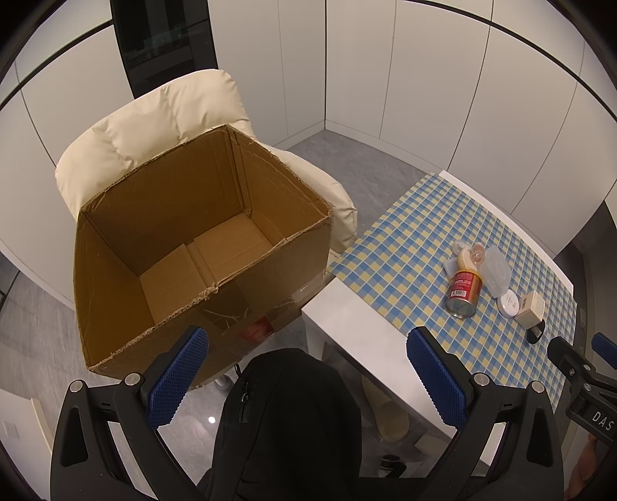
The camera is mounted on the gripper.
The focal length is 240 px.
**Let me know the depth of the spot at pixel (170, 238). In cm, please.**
about 42.5 cm

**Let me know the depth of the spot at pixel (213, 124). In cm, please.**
about 47.9 cm

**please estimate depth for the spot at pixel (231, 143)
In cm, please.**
about 36.2 cm

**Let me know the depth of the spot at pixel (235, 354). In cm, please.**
about 32.1 cm

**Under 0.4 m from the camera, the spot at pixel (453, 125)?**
nope

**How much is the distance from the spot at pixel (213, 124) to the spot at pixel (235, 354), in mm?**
about 513 mm

